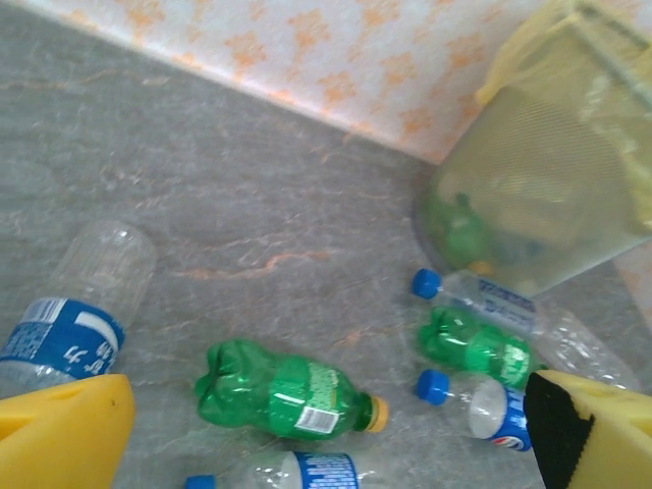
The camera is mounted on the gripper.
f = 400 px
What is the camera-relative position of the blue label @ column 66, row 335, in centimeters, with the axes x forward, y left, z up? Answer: 24.5, 15.7, -5.6
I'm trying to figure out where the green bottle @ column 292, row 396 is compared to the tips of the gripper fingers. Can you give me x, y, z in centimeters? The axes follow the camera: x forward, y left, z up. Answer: 19.2, 2.1, -7.3
